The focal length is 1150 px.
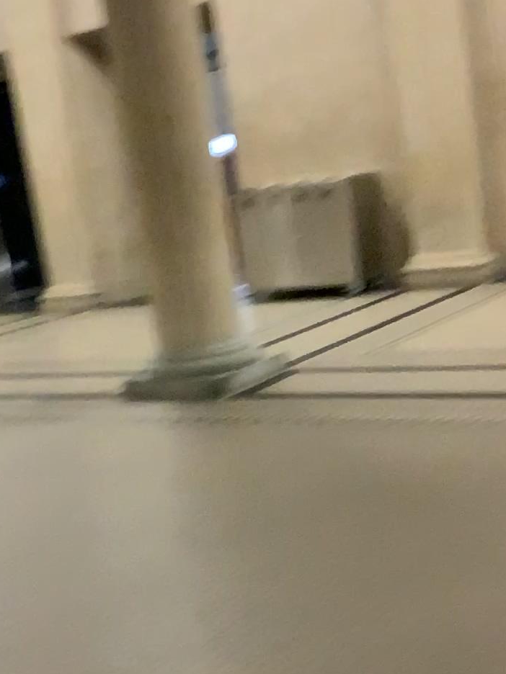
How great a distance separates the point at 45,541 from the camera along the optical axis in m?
4.47

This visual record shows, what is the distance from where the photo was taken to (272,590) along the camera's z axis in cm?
364

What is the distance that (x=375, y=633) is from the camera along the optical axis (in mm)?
3201

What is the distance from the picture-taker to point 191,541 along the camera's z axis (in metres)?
4.24
